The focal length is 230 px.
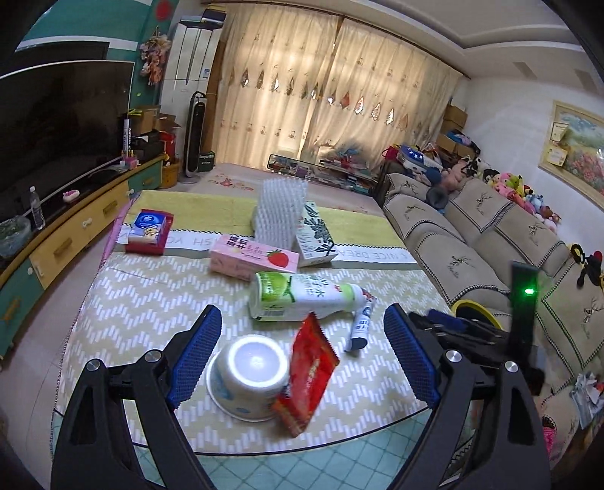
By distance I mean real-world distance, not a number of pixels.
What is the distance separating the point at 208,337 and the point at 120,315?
217mm

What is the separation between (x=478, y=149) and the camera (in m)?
1.842

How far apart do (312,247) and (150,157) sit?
1.933 metres

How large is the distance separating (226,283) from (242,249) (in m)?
0.054

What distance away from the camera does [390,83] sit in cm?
211.0

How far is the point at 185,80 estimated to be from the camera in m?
1.695

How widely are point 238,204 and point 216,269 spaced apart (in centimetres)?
18.9

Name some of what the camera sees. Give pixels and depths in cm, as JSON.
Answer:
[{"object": "leaf-patterned carton", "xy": [315, 238], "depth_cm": 39.1}, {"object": "green-and-white bottle", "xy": [302, 298], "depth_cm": 26.2}, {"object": "small tube", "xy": [361, 328], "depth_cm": 26.9}, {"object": "red wrapper", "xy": [308, 371], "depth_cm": 21.2}, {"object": "bench", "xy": [151, 302], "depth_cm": 24.9}, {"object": "pink strawberry box", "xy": [253, 258], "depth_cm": 31.3}]

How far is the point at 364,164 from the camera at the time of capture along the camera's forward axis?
270.4 centimetres

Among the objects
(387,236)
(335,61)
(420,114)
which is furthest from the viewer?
(420,114)

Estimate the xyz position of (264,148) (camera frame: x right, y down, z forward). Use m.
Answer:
(-0.437, -1.237, 2.655)

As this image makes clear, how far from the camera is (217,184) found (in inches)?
74.87

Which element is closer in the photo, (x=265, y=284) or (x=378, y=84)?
(x=265, y=284)

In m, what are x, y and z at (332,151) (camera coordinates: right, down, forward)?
(0.407, -1.224, 2.712)

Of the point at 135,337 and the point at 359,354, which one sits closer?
the point at 135,337

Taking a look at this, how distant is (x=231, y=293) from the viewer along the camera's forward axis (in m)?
0.300

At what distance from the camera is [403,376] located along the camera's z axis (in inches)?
9.85

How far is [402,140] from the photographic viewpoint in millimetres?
2523
